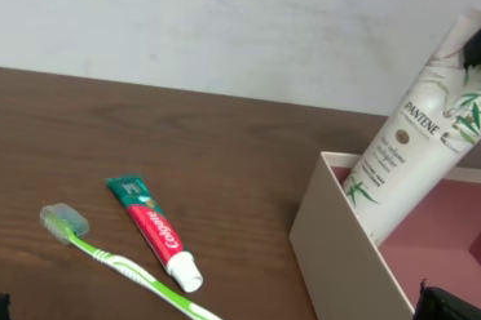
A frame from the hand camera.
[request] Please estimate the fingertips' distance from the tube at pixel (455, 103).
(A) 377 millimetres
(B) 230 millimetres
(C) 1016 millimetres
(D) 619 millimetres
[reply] B
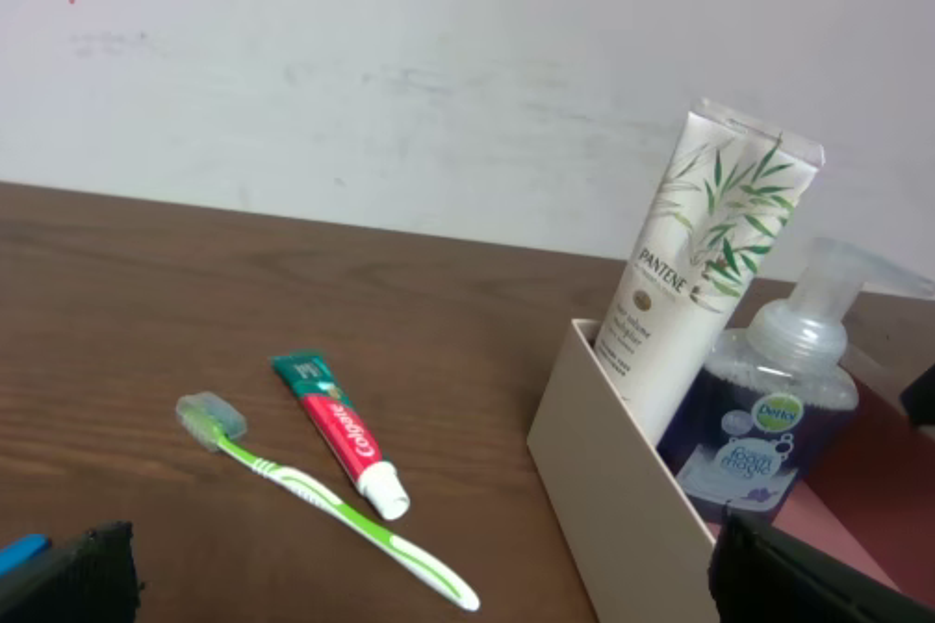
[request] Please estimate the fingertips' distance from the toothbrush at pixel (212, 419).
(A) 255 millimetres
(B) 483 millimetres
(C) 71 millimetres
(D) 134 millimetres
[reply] A
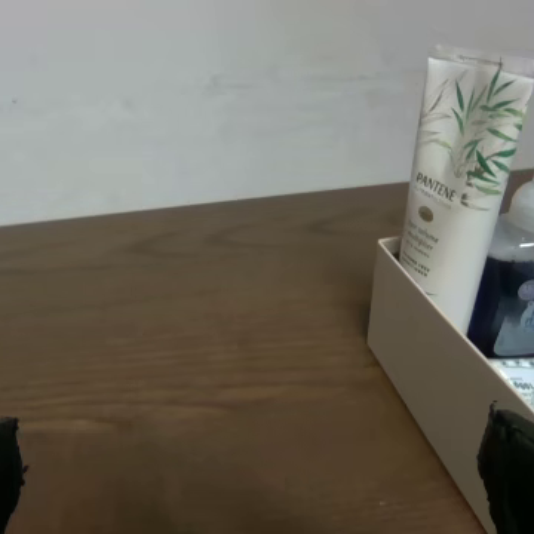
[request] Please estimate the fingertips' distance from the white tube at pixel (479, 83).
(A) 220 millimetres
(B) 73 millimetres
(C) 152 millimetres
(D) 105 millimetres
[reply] A
